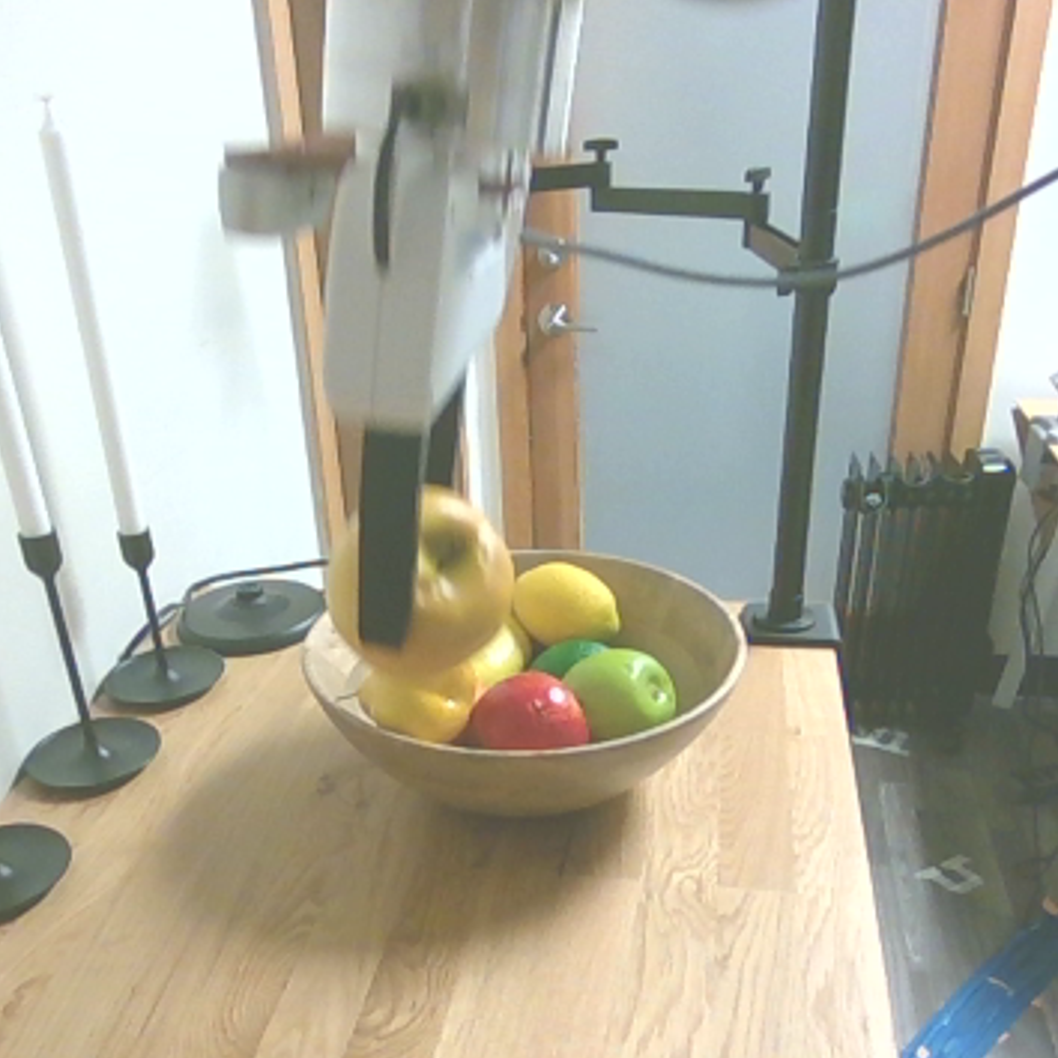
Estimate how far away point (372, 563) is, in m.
0.457
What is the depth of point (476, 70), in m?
0.379
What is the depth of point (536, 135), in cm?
39.9
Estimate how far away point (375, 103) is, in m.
0.390
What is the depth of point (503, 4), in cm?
37.2
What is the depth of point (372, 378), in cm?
36.9
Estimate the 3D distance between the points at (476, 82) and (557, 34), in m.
0.033
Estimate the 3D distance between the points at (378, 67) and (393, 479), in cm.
13.4
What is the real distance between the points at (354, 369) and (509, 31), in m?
0.120
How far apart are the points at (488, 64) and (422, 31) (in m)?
0.023
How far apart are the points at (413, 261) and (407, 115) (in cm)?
4.0
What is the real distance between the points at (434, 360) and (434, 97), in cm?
8.7
